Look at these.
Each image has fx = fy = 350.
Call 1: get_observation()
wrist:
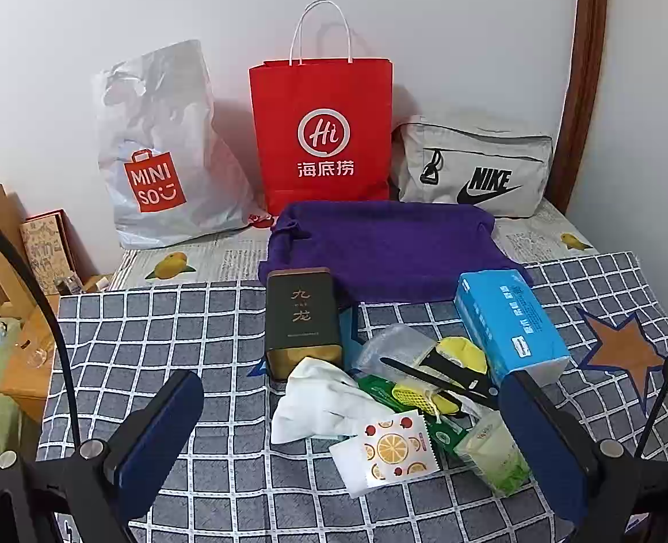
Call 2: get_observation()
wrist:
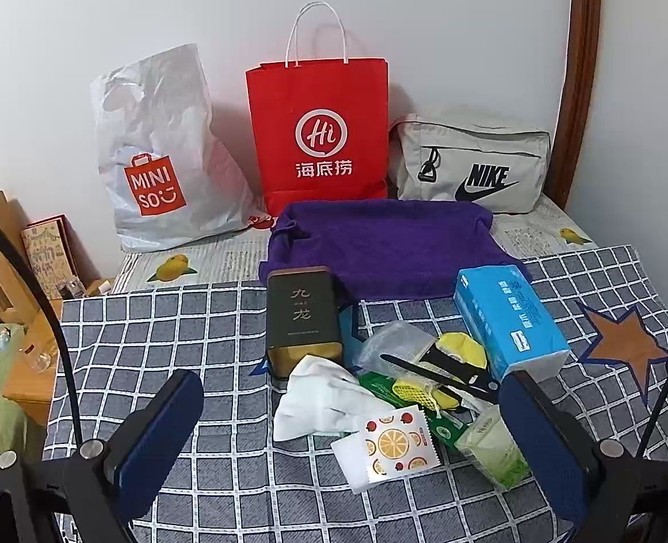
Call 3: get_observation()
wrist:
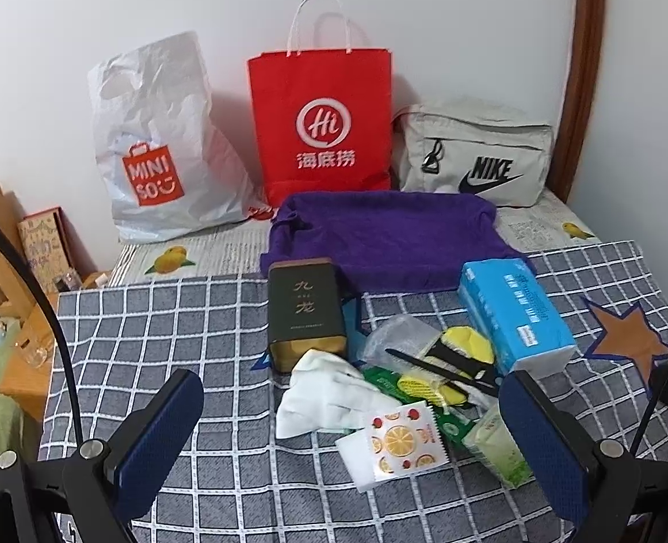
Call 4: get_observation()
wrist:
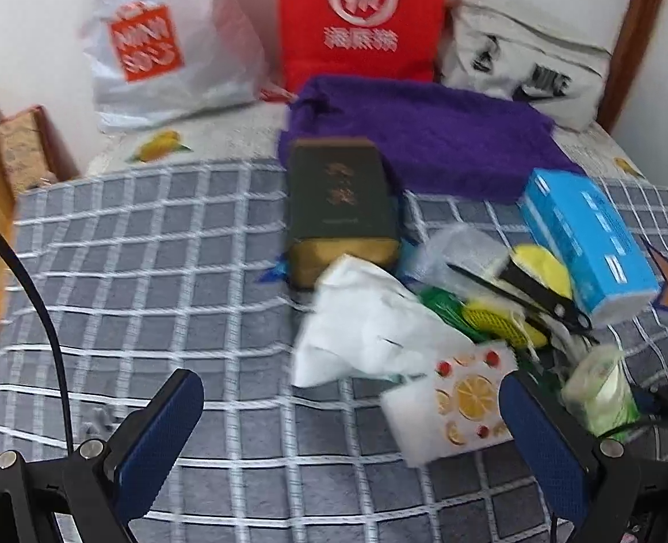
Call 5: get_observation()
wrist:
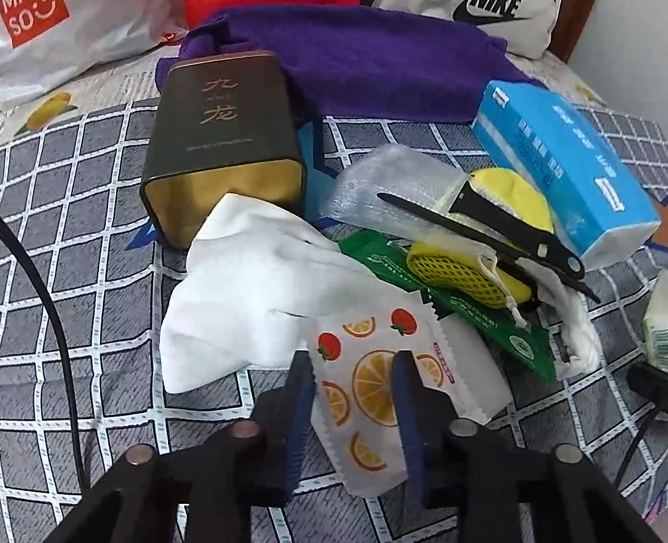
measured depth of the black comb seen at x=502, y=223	7 inches
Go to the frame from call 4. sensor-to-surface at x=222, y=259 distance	11 inches
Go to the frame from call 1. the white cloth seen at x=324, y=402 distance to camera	12 inches
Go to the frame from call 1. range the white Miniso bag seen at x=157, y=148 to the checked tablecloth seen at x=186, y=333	10 inches
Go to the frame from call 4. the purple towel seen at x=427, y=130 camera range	16 inches
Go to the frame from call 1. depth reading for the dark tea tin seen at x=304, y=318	14 inches
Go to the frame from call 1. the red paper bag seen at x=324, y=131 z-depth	21 inches
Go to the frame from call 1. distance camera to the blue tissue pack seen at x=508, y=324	14 inches
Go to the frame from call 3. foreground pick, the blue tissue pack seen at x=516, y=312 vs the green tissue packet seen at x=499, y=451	the green tissue packet
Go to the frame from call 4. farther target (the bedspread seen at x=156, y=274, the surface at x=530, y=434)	the bedspread seen at x=156, y=274
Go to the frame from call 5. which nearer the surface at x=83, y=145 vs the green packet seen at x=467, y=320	the green packet seen at x=467, y=320
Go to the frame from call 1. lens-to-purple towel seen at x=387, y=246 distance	22 inches
